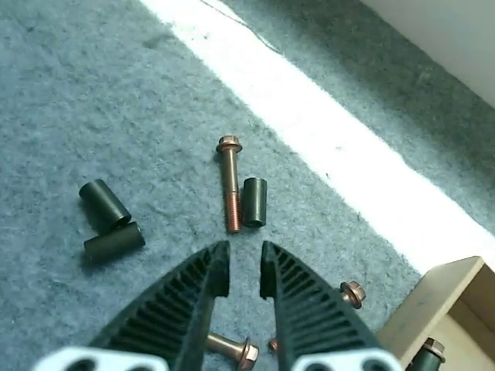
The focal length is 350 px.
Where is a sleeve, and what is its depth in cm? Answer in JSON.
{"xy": [254, 203], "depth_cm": 25.3}
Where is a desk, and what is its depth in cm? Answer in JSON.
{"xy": [93, 92], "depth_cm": 27.6}
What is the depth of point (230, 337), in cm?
22.9
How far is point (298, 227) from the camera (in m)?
0.270
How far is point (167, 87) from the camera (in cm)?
29.3
